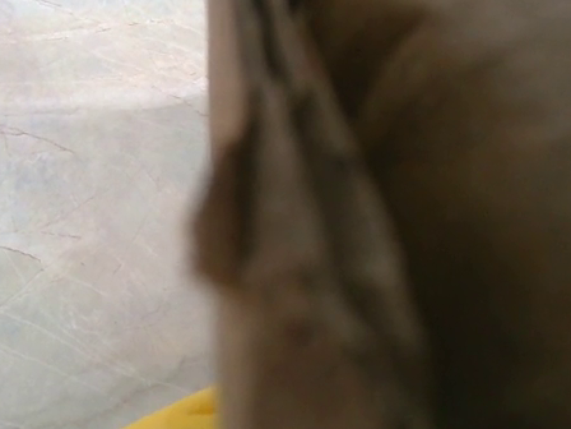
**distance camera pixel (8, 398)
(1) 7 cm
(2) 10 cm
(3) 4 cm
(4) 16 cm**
(4) 16 cm

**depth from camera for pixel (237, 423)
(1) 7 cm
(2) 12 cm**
(1) 7 cm

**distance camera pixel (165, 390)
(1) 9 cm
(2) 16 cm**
(2) 16 cm

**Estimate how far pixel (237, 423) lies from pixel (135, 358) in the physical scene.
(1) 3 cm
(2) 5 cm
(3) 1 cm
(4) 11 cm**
(4) 11 cm

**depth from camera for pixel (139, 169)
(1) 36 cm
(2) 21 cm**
(2) 21 cm

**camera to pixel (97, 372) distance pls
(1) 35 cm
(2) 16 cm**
(2) 16 cm

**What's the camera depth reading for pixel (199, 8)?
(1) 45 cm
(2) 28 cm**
(2) 28 cm

